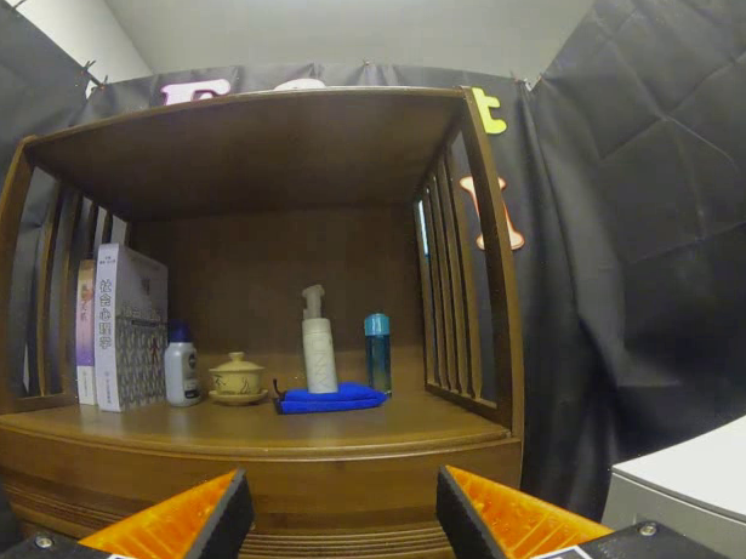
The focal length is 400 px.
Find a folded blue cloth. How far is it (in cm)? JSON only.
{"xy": [330, 399], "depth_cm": 49.1}
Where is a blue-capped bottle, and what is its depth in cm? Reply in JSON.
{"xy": [377, 351], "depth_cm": 56.6}
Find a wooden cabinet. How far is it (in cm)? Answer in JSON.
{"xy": [266, 483], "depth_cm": 29.3}
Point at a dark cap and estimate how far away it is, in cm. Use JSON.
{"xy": [180, 334], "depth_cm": 54.0}
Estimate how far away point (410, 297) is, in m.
0.670
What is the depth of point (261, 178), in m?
0.550
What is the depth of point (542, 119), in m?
1.156
